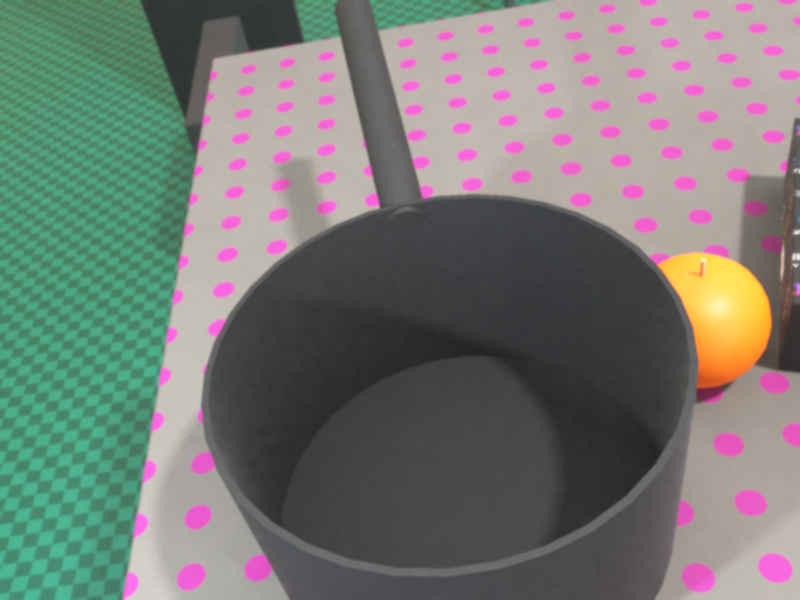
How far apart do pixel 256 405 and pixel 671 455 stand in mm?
197

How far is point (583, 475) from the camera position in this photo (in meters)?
0.46

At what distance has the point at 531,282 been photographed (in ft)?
1.55

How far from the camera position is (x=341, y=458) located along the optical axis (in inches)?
19.19

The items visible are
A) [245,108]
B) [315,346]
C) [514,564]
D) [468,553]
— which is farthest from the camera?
[245,108]

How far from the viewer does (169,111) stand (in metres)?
2.31

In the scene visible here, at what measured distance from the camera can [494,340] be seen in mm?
512

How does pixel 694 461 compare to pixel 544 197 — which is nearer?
pixel 694 461

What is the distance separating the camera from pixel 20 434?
163.3cm

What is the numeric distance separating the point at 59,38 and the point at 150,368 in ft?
4.67

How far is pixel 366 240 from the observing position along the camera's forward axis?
457 millimetres

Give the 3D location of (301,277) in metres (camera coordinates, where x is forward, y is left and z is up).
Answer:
(0.446, 0.047, 0.011)

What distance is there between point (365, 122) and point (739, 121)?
0.29 m

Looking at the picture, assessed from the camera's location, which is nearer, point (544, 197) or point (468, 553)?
point (468, 553)

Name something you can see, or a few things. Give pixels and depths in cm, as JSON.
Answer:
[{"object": "pot", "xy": [454, 393], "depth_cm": 50.6}]

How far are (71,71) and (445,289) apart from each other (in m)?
2.33

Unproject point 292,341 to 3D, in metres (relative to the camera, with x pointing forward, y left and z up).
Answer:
(0.459, 0.053, -0.020)

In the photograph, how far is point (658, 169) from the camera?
61.8 cm
